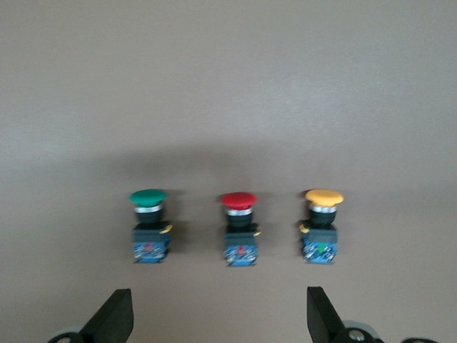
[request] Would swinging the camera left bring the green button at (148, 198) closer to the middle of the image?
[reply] yes
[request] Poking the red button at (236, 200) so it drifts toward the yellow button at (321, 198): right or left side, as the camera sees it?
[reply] left
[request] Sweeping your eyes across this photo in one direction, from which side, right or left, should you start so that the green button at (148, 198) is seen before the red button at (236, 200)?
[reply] left
